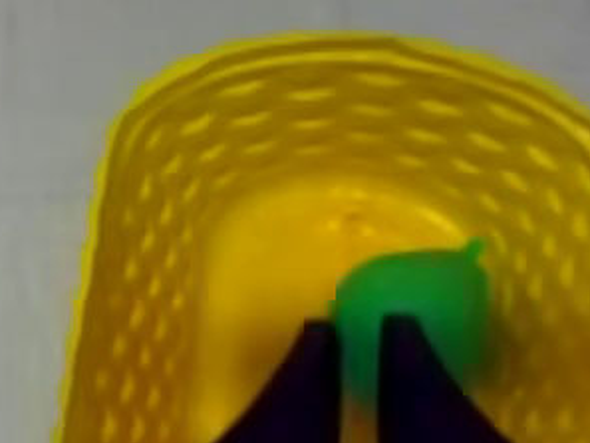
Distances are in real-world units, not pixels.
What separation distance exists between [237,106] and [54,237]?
12.0 cm

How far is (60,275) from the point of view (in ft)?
1.11

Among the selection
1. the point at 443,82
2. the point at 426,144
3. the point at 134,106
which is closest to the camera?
the point at 134,106

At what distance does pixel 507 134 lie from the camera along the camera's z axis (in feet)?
0.93

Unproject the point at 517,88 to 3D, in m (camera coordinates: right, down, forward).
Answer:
(0.077, -0.046, 0.258)

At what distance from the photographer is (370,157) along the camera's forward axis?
0.33 metres

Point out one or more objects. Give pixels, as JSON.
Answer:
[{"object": "pear", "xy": [426, 304]}]

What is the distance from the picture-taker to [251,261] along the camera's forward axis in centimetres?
33.7

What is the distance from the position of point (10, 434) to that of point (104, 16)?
0.21 metres

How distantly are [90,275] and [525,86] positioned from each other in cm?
15.6

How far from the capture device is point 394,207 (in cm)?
34.2

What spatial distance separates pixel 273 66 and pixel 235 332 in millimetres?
120

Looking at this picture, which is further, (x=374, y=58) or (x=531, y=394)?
(x=531, y=394)

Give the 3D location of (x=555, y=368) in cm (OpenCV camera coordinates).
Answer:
(9.6, 5.6, 27.4)

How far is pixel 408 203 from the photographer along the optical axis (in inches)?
13.43

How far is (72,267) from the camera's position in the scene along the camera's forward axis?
340 millimetres

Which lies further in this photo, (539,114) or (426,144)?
(426,144)

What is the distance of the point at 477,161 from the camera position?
308 millimetres
